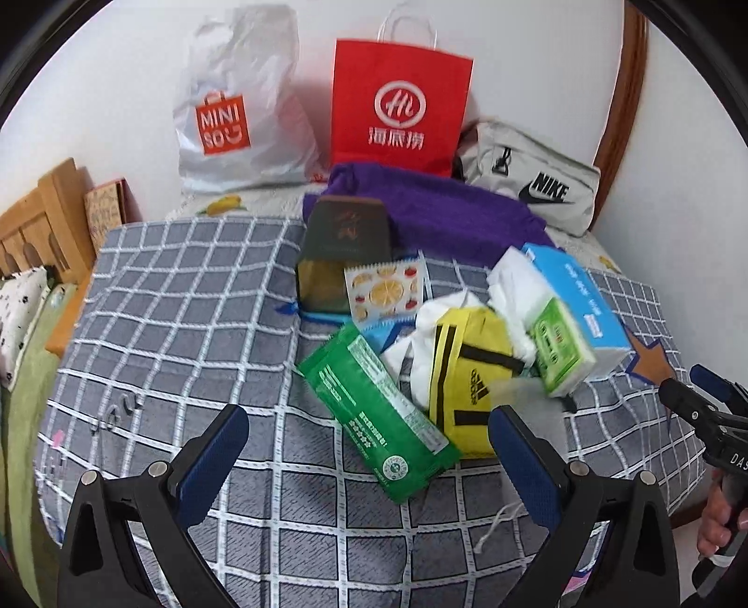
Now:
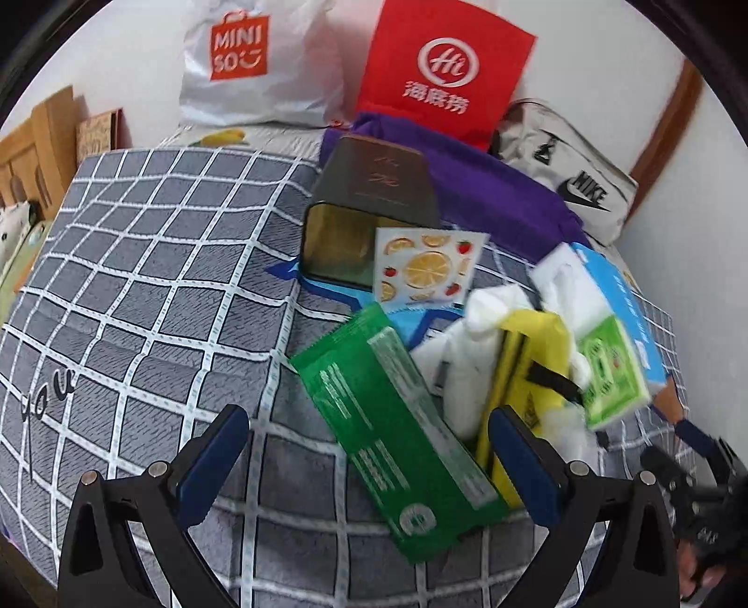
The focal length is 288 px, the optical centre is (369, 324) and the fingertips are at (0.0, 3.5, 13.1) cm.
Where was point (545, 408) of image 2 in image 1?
[493, 380]
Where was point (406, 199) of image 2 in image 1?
[365, 246]
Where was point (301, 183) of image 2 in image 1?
[293, 239]
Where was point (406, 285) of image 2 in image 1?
[374, 307]
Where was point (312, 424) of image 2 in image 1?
[316, 408]
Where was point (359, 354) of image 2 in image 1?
[342, 357]
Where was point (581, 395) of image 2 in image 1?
[536, 369]
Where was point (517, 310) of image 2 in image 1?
[449, 310]
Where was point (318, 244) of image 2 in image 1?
[310, 287]
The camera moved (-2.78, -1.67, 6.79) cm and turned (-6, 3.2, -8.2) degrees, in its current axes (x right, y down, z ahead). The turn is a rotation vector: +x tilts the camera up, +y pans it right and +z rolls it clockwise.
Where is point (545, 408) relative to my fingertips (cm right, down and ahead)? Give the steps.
In image 1: (493, 380)
Lens distortion: too large to triangulate
Estimated depth ≈ 14.1 cm
Right of the camera ≈ 10.3 cm
Down from the camera ≈ 4.9 cm
From the fingertips = (right, down, depth) − fingertips = (10.3, 4.9, 14.1) − (0.0, 3.5, 13.1) = (10.3, 1.4, 1.0) cm
Between the fingers? no
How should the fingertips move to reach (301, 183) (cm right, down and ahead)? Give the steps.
In image 1: (293, 239)
Lens distortion: too large to triangulate
Estimated depth ≈ 22.8 cm
Right of the camera ≈ -6.0 cm
Down from the camera ≈ -12.6 cm
From the fingertips = (right, down, depth) − fingertips = (-6.0, -12.6, 22.8) − (0.0, 3.5, 13.1) = (-6.0, -16.1, 9.7) cm
Between the fingers? no
